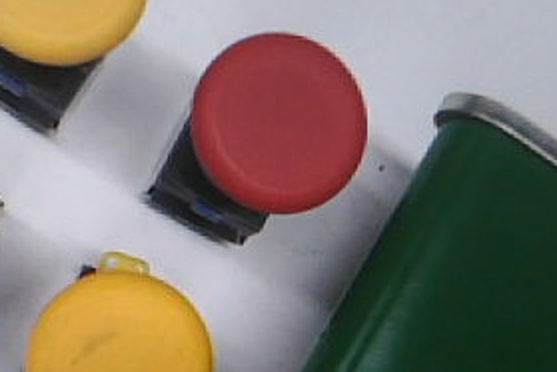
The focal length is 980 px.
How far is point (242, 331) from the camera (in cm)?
27.9
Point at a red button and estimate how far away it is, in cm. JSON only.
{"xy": [278, 107], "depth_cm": 20.5}
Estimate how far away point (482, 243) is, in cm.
22.0
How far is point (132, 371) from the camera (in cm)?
19.8
